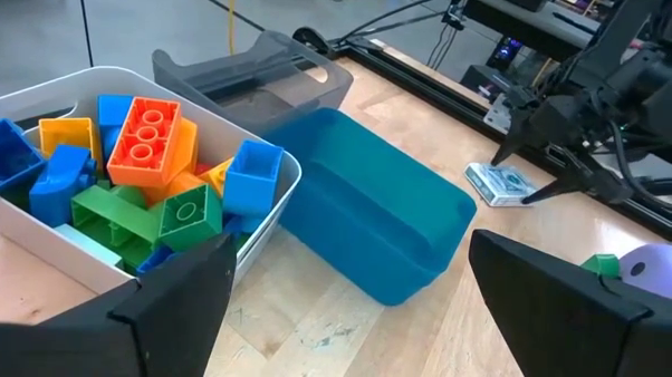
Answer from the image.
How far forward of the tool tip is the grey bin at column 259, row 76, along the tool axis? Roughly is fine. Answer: Approx. 41 centimeters.
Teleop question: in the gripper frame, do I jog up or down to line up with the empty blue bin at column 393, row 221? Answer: It's down in the gripper's frame.
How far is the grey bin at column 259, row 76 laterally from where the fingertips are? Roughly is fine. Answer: Looks like 9 centimeters to the left.
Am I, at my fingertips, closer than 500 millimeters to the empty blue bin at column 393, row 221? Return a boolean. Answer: True
